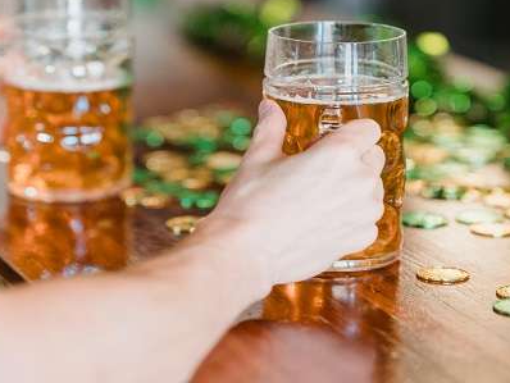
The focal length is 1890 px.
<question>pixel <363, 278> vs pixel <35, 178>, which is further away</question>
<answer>pixel <35, 178></answer>
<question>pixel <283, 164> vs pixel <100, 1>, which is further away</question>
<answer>pixel <100, 1></answer>
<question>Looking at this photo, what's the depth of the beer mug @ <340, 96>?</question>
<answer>~1.29 meters</answer>
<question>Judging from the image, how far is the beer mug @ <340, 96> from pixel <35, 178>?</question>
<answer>~0.33 meters</answer>
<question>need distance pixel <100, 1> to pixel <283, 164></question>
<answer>~0.36 meters</answer>
